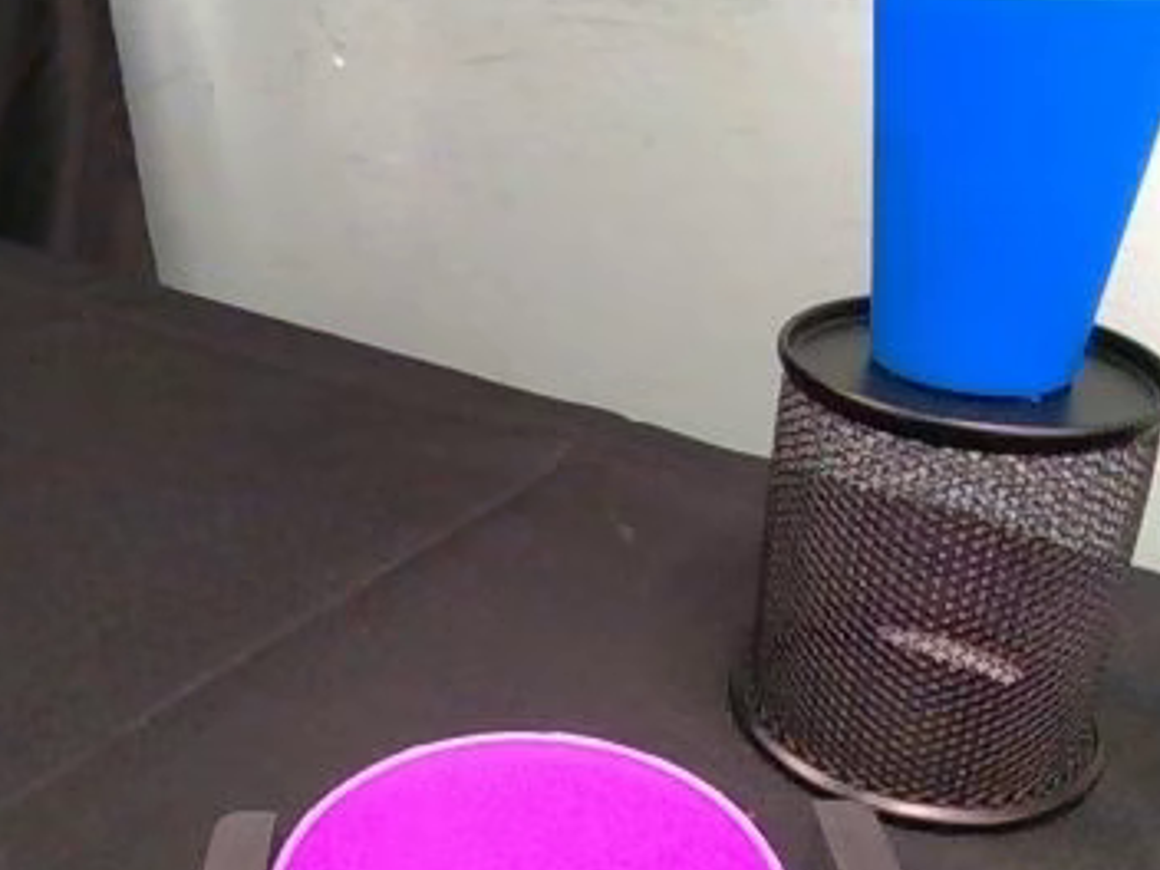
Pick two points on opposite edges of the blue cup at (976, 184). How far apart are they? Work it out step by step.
True size ≈ 5.0 cm
Edge pixels: (874, 181), (1134, 191)
Size in the image = √((1134 − 874)² + (191 − 181)²) = 260 px
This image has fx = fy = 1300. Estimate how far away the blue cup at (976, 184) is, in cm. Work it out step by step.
Depth = focal length × true size / size in the image = 1300 × 5.0 / 260 = 25.0 cm
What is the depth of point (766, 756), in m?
0.312
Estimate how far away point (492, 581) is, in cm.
38.6
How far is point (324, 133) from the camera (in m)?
0.947
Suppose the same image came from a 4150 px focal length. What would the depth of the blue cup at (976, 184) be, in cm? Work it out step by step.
Depth = focal length × true size / size in the image = 4150 × 5.0 / 260 = 79.8 cm
